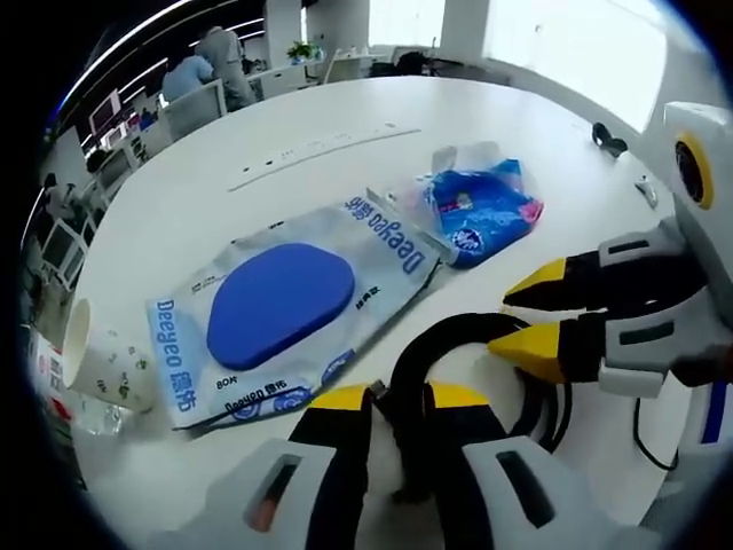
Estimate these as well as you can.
I'm trying to tell which is farther from the camera, the blue snack bag near (479,209) or the white table near (344,126).
Answer: The white table.
Is it the spot at pixel (419,133) or the spot at pixel (306,362) that's closer to the camera?
Answer: The spot at pixel (306,362) is closest.
10 centimeters — is the spot at pixel (360,207) closer than that to the camera? Write 1 for yes and 0 for no.
Answer: 0
